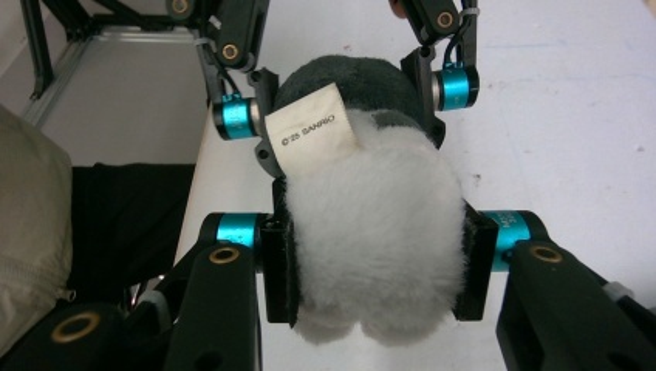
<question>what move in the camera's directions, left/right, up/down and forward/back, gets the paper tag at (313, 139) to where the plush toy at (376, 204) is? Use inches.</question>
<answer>Right: 0.5 inches, down: 0.6 inches and back: 0.4 inches.</answer>
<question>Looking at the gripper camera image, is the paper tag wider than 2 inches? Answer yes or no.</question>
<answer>No.</answer>
